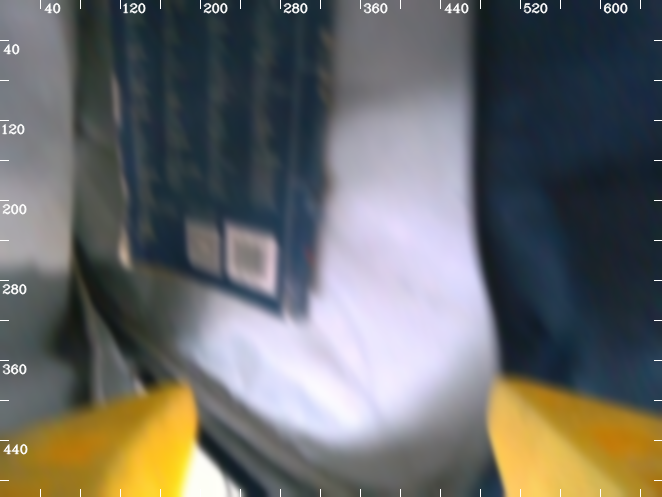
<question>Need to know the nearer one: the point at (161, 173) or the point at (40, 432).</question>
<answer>the point at (40, 432)</answer>
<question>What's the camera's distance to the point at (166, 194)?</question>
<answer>21.6 centimetres</answer>
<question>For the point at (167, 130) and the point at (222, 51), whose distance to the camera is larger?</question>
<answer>the point at (167, 130)</answer>
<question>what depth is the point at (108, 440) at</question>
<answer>6.7 centimetres</answer>
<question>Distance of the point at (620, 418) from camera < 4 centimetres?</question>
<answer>no</answer>
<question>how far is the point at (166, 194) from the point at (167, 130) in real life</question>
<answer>3.3 centimetres</answer>
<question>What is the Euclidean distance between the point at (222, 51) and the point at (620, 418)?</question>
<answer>18.2 centimetres</answer>
